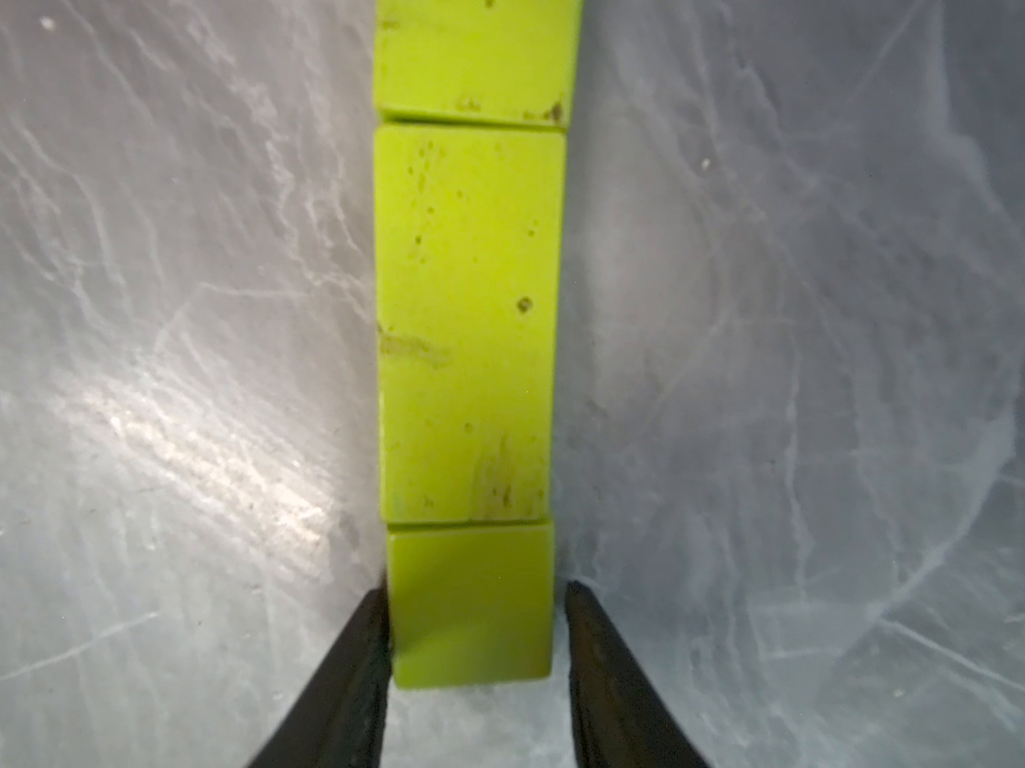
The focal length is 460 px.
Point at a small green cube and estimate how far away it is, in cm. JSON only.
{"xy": [469, 610], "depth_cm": 8.3}
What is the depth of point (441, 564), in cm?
8.1
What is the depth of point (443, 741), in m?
0.106
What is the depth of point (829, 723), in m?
0.112
